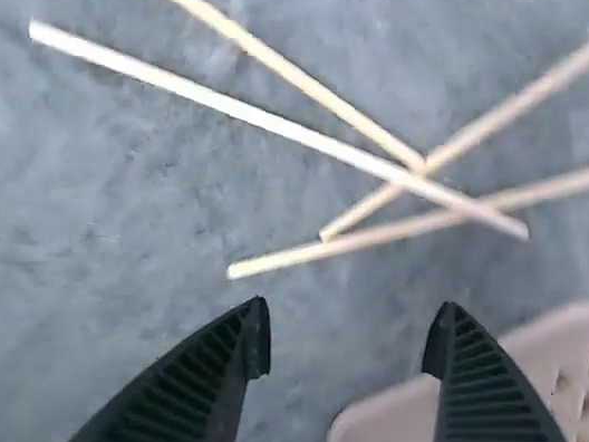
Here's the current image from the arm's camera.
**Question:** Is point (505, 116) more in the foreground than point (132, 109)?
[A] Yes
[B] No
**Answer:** [B] No

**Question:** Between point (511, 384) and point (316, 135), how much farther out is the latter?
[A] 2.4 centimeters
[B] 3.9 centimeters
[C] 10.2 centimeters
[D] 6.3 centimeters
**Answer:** [C] 10.2 centimeters

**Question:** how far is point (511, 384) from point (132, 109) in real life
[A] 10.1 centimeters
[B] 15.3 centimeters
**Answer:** [B] 15.3 centimeters

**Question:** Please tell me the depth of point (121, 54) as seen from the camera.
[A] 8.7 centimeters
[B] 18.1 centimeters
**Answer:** [B] 18.1 centimeters

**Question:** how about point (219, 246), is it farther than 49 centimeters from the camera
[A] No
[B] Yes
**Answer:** [A] No

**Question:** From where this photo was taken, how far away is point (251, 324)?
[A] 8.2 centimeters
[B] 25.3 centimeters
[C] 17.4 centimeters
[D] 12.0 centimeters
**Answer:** [D] 12.0 centimeters

